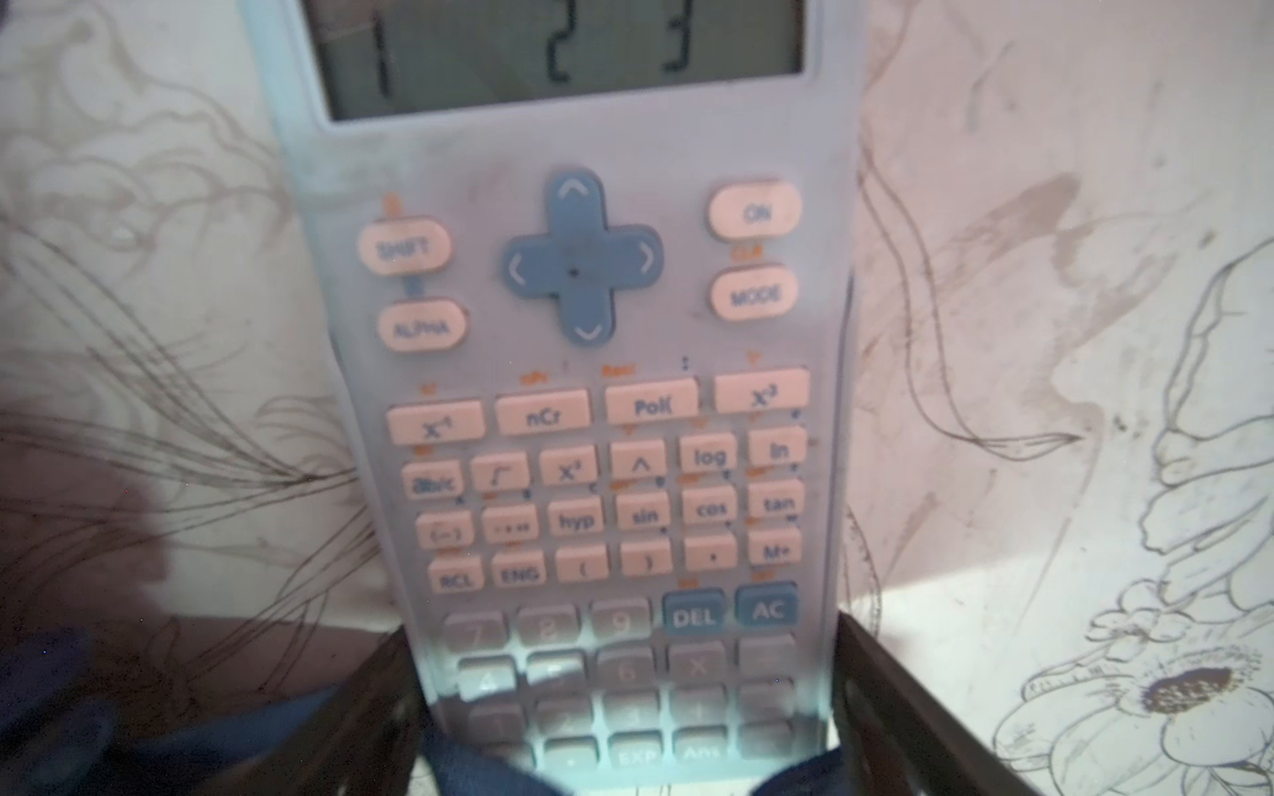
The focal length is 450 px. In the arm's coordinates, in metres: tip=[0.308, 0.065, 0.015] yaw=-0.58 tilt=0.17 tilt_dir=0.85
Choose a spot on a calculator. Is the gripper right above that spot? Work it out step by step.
Calculator: pixel (572, 175)
Going straight down, the gripper lands at: (620, 643)
Error right in the picture ≈ -0.006 m
Error up in the picture ≈ 0.084 m
Picture right, in the arm's axes = (cos(yaw), sin(yaw)) = (cos(-0.58), sin(-0.58)) = (0.836, -0.548)
Picture up, in the arm's axes = (-sin(yaw), cos(yaw)) = (0.548, 0.836)
Move = error right × picture right + error up × picture up = -0.006 × (0.836, -0.548) + 0.084 × (0.548, 0.836) = (0.041, 0.074) m
New position = tip + move = (0.308, 0.065) + (0.041, 0.074) = (0.349, 0.139) m
Length of the move = √(0.041² + 0.074²) = 0.085 m
Lined up (within 0.02 m)? 0.085 ≥ 0.02, so no
